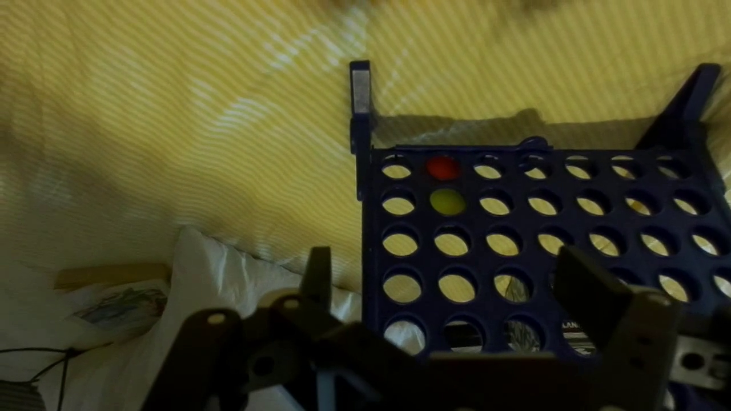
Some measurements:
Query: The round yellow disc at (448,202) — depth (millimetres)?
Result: 290 mm
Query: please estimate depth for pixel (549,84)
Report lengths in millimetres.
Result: 313 mm
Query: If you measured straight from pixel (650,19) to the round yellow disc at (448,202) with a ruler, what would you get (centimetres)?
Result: 18 cm
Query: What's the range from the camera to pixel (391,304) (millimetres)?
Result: 249 mm
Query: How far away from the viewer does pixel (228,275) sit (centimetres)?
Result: 46 cm
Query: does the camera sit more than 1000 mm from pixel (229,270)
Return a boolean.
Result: false
